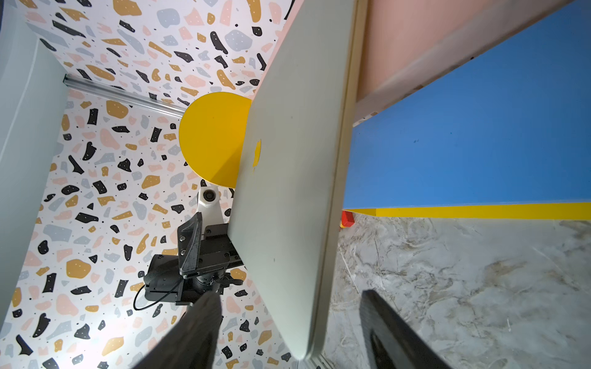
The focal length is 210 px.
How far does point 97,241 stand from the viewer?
68.0 centimetres

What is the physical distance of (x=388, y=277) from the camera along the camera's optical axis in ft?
1.744

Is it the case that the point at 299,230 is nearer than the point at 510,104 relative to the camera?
Yes

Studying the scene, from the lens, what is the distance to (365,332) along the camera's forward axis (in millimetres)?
92

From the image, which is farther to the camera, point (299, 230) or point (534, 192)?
point (534, 192)

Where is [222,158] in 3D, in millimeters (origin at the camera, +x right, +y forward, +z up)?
(-145, 440, 48)

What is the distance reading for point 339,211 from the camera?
0.086 metres

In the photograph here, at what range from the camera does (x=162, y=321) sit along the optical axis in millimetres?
718

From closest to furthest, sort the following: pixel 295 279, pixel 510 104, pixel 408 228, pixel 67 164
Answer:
pixel 295 279, pixel 510 104, pixel 408 228, pixel 67 164

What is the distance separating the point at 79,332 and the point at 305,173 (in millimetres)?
952

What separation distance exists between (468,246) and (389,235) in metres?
0.181

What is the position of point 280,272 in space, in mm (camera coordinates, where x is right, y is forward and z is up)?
(-6, 117, -47)

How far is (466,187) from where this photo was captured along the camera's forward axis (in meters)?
0.284

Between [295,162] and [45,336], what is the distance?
0.980 metres

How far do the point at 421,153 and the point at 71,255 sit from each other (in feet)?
3.282

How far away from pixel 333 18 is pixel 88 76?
0.879 metres

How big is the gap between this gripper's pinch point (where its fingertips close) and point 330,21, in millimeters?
137

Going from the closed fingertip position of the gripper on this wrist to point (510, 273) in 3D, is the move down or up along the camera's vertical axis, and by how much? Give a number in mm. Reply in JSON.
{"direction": "down", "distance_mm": 84}

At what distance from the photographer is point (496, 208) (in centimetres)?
35.3

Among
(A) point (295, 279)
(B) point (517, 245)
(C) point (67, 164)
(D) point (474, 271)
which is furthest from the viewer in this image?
(C) point (67, 164)

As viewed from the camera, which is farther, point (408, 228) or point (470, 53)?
point (408, 228)

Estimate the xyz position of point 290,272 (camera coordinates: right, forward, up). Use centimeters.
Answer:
(0.0, 10.5, -4.2)

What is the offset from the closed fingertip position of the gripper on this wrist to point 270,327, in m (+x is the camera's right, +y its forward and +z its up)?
(-0.087, 0.748, -0.497)

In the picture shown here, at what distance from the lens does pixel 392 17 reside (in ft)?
0.273

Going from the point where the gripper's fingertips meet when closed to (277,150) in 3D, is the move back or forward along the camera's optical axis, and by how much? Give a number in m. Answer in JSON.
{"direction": "forward", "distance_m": 0.071}

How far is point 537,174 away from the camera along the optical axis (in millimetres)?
225

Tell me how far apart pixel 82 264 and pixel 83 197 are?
0.201 metres
